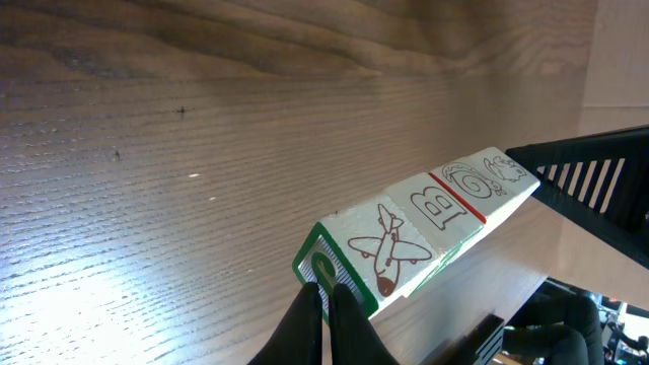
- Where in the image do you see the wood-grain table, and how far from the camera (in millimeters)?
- x=203, y=152, 186 mm
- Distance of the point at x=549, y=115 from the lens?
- 569 mm
